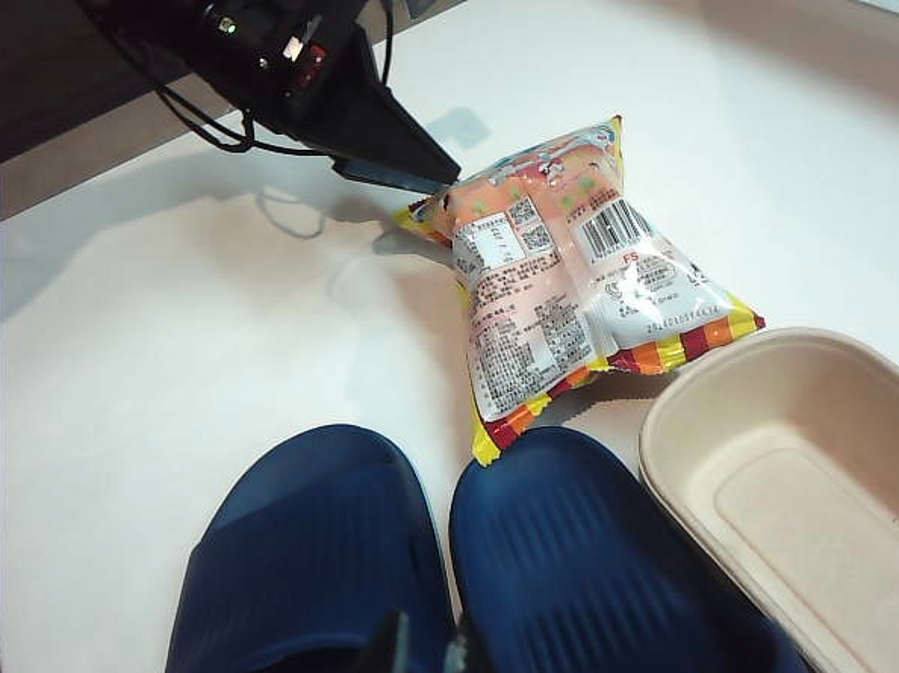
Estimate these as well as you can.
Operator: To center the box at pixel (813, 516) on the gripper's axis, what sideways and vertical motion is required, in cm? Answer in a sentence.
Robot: Shift 14.3 centimetres to the right and 12.8 centimetres down.
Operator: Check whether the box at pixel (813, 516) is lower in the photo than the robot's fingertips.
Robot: No.
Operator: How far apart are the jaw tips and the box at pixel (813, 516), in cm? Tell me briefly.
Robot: Roughly 24.7 centimetres.
